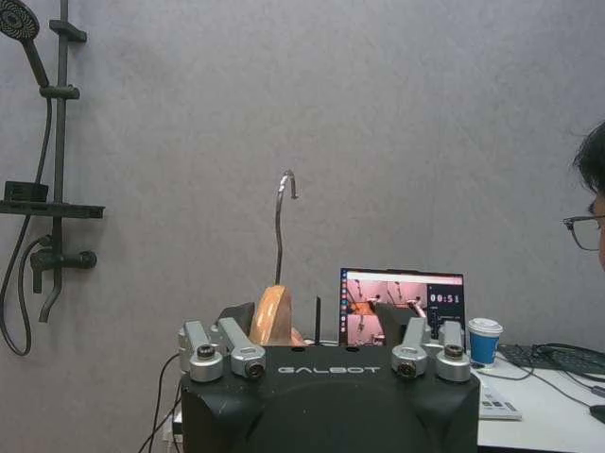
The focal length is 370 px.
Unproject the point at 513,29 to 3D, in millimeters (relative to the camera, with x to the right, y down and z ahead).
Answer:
(657, -614, 1131)

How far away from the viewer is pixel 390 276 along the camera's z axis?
1.008 m

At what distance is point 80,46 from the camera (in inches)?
46.47

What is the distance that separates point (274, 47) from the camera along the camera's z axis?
1.160 meters

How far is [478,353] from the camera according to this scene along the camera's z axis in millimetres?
1007

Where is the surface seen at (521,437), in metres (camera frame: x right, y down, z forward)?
(0.421, 0.396, 0.701)

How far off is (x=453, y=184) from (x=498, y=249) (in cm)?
25.2

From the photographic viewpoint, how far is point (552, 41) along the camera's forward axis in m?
1.128

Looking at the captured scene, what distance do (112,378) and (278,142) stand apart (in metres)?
0.961

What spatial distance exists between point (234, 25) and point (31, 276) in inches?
41.52

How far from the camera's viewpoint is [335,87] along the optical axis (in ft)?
3.805

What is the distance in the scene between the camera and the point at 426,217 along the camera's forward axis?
46.12 inches

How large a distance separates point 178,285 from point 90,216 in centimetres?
33.9

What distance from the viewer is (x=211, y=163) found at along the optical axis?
118.6 centimetres

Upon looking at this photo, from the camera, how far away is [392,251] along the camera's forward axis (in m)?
1.181

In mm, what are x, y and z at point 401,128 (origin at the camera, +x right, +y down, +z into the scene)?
(319, -315, 1160)

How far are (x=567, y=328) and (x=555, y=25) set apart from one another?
944 mm

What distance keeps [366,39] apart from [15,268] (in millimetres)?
1360
